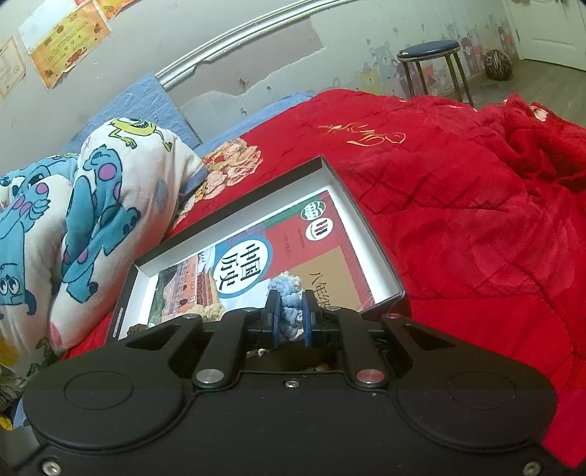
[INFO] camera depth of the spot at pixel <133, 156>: 40 centimetres
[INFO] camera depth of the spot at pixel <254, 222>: 33 centimetres
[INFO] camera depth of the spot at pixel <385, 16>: 104 centimetres
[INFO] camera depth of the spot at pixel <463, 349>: 6 centimetres
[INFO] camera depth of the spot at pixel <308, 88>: 111 centimetres
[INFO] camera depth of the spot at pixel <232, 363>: 6 centimetres
